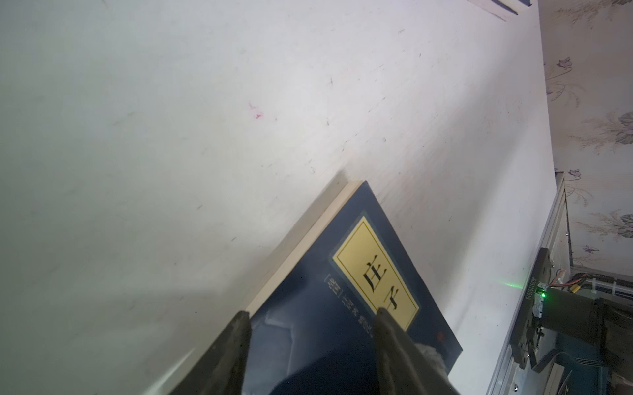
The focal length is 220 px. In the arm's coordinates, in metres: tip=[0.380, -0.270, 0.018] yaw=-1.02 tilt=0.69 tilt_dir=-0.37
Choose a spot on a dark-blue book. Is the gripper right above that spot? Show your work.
Dark-blue book: at (308, 283)
Where the gripper would land: (299, 306)
Gap right in the picture ≈ 0.006 m
Gap up in the picture ≈ 0.009 m
Picture right, in the arm's axes = (cos(yaw), sin(yaw)) = (cos(-1.02), sin(-1.02)) = (0.523, -0.852)
Picture up, in the arm's axes = (-sin(yaw), cos(yaw)) = (0.852, 0.523)
Move = gap right × picture right + gap up × picture up = 0.006 × (0.523, -0.852) + 0.009 × (0.852, 0.523) = (0.011, 0.000) m
Target = tip + move = (0.380, -0.270) + (0.011, 0.000) = (0.391, -0.270) m
Distance to move = √(0.011² + 0.000²) = 0.011 m
Lined up (within 0.02 m)? 0.011 < 0.02, so yes
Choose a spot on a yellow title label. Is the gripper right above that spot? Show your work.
Yellow title label: at (374, 270)
Where the gripper would land: (299, 306)
Gap right in the picture ≈ 0.051 m
Gap up in the picture ≈ 0.006 m
Picture right, in the arm's axes = (cos(yaw), sin(yaw)) = (cos(-1.02), sin(-1.02)) = (0.523, -0.852)
Picture up, in the arm's axes = (-sin(yaw), cos(yaw)) = (0.852, 0.523)
Move = gap right × picture right + gap up × picture up = 0.051 × (0.523, -0.852) + 0.006 × (0.852, 0.523) = (0.032, -0.040) m
Target = tip + move = (0.380, -0.270) + (0.032, -0.040) = (0.412, -0.310) m
Distance to move = √(0.032² + (-0.040)²) = 0.051 m
Lined up (within 0.02 m)? 0.051 ≥ 0.02, so no
